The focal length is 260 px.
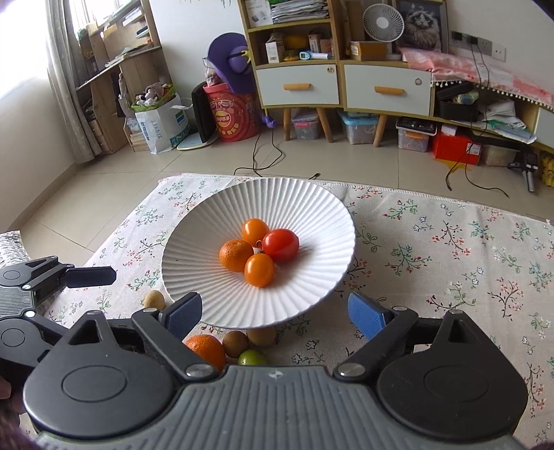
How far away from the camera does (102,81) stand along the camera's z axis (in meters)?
1.44

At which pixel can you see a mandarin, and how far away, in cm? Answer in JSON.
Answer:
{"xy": [236, 255], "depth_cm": 26.2}

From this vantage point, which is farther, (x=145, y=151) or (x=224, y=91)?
(x=145, y=151)

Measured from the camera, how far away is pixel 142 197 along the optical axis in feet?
3.79

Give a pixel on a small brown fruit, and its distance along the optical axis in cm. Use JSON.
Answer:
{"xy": [153, 299], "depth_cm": 25.8}

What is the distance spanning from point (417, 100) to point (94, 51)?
245.5 centimetres

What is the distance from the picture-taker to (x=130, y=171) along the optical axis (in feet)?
4.66

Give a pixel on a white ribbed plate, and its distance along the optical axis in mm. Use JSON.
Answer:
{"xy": [312, 208], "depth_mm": 299}

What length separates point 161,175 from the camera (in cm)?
126.9

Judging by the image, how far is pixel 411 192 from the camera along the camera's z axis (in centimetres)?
32.5

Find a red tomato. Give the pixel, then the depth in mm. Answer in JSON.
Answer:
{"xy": [280, 244], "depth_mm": 262}

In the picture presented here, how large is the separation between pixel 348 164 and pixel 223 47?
2.714 ft

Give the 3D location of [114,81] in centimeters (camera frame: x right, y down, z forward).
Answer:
(-119.2, -114.2, 139.1)

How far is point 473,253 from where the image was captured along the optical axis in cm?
24.2

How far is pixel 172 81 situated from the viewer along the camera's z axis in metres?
1.43

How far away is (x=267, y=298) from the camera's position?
0.23 meters

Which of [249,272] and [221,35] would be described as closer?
[249,272]

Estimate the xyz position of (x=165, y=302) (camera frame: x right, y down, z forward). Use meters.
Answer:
(-0.127, 0.079, 0.275)

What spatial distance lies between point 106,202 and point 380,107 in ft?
4.76

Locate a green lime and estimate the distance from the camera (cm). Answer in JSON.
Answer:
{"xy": [252, 357], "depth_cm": 19.5}

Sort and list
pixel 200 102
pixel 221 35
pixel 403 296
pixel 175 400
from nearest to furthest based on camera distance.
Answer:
pixel 175 400, pixel 403 296, pixel 221 35, pixel 200 102

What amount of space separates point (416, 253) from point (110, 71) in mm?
2101
